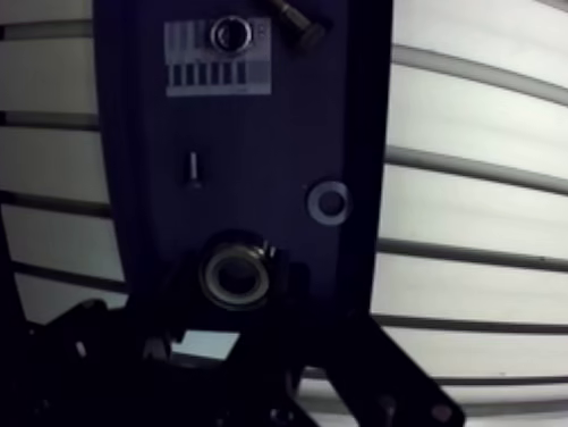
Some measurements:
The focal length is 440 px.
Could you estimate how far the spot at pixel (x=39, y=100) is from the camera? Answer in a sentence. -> The camera is 207 millimeters from the spot at pixel (x=39, y=100).
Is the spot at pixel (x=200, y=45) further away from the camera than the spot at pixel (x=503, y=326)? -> no
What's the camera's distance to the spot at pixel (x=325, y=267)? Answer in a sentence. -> It's about 229 millimeters away.
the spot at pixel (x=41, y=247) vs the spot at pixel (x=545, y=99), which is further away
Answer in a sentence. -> The spot at pixel (x=41, y=247) is further away.
